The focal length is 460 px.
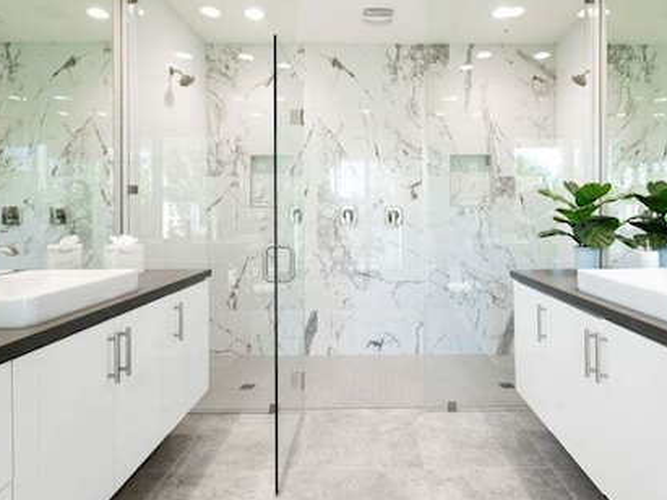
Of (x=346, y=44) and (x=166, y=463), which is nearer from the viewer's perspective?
(x=166, y=463)

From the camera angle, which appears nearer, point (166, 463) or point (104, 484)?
point (104, 484)

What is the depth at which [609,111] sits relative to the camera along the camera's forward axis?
241 centimetres

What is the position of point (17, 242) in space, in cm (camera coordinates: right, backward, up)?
(-129, -200, 4)

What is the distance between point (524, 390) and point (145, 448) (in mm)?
1729

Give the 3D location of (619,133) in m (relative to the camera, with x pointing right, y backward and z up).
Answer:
(1.58, -2.36, 0.64)

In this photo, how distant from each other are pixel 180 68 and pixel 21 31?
1.30m

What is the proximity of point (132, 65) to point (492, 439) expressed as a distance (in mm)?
2900

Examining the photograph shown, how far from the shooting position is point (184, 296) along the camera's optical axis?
7.52 feet

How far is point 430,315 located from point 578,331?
5.81 feet

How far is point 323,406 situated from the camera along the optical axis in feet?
9.52

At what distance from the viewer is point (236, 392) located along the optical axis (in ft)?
10.1

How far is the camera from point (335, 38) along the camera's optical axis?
11.5 ft

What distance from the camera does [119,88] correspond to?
2646 millimetres

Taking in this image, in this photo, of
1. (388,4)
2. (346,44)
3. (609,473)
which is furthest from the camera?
(346,44)

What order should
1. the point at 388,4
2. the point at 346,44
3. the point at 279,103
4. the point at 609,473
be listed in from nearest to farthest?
the point at 609,473
the point at 279,103
the point at 388,4
the point at 346,44

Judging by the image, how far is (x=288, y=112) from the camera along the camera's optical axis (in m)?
2.43

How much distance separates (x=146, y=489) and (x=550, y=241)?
8.67ft

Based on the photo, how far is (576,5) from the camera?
2.57 metres

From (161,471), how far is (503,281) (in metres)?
2.29

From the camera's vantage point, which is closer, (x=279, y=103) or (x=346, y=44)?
(x=279, y=103)

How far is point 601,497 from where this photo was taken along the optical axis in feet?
6.24

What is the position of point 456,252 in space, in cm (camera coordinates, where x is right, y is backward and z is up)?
(89, -324, -1)
